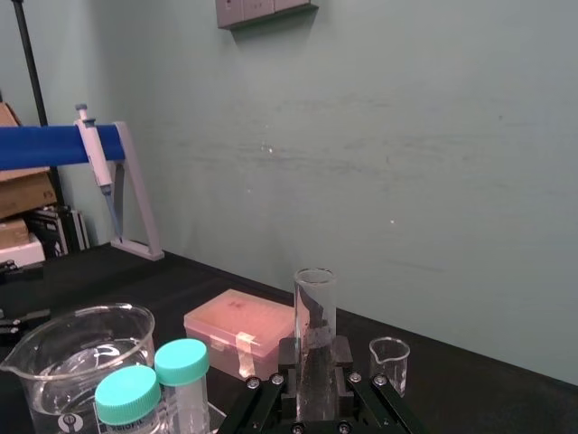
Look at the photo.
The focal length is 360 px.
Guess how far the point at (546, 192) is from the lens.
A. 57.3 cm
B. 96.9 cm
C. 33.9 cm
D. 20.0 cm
A. 57.3 cm
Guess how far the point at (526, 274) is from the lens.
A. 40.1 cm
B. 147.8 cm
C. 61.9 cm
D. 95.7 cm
C. 61.9 cm
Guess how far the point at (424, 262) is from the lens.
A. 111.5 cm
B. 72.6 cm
B. 72.6 cm
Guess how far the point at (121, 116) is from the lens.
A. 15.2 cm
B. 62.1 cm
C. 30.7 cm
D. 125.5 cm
D. 125.5 cm
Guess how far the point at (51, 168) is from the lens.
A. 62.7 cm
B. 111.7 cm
B. 111.7 cm
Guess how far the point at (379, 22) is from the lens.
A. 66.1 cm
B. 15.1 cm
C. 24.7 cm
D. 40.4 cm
A. 66.1 cm
